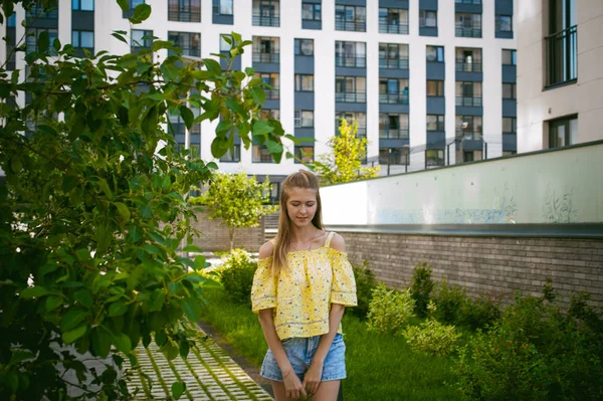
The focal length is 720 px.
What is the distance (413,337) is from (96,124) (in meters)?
7.24

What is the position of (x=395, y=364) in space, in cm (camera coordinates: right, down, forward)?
(109, 190, 839)

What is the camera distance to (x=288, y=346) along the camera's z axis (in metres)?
3.82

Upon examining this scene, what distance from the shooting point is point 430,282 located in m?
13.4

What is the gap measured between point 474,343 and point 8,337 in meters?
4.38

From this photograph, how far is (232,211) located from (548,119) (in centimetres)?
2440

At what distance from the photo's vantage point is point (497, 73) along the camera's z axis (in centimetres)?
5928

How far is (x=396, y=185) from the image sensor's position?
1741 centimetres

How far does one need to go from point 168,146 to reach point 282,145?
245cm

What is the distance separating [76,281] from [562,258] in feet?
31.5

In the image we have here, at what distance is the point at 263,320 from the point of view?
12.6 ft

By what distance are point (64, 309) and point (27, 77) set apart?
1962 mm

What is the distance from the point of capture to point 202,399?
727 cm

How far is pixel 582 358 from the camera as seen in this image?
566 centimetres

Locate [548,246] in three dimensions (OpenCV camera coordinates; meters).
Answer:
(3.80, 0.71, 11.14)

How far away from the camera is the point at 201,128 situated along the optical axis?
5528cm

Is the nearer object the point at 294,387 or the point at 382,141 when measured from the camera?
the point at 294,387

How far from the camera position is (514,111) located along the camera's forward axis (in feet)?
197

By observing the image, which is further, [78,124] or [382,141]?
[382,141]

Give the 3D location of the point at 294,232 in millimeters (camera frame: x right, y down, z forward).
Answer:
(-36, 177, 3988)

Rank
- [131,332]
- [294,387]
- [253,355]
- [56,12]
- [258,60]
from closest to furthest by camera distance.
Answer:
[131,332], [294,387], [253,355], [56,12], [258,60]

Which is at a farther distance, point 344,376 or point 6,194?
point 344,376

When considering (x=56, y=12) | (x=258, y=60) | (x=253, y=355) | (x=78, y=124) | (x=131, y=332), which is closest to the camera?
(x=131, y=332)
